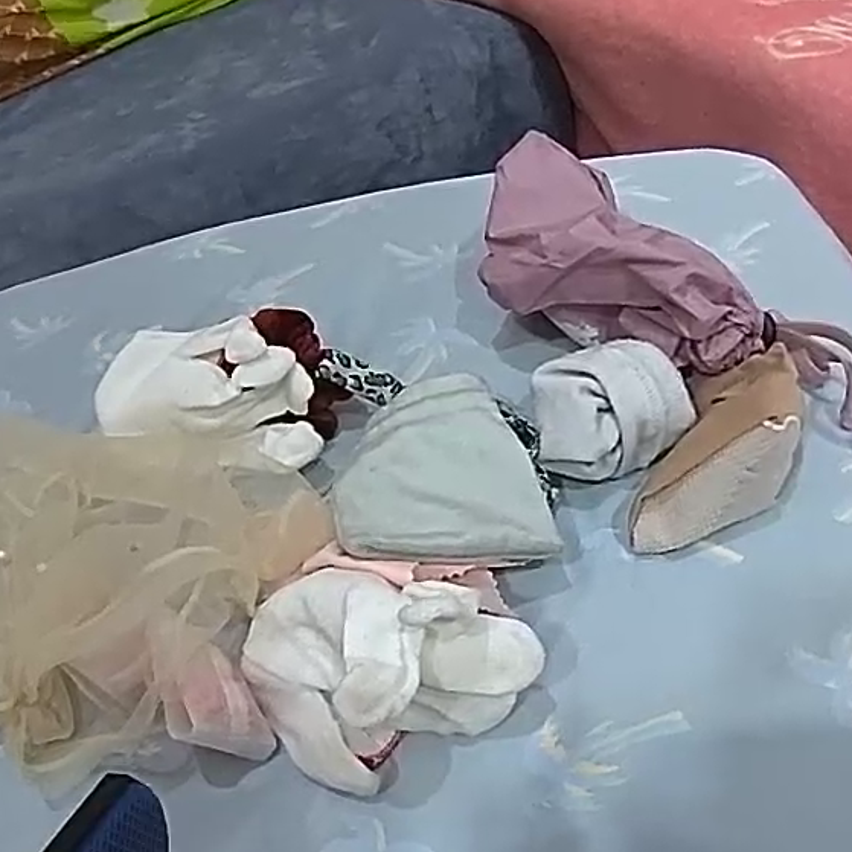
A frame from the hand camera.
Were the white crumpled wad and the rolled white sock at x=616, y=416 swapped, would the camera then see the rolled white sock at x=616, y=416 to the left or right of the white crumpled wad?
left
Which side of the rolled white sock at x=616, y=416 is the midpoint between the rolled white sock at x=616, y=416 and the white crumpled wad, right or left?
left
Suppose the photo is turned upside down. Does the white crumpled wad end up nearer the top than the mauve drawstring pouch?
yes
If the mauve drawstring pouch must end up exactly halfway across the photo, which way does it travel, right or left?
left
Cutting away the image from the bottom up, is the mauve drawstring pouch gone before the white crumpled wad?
no
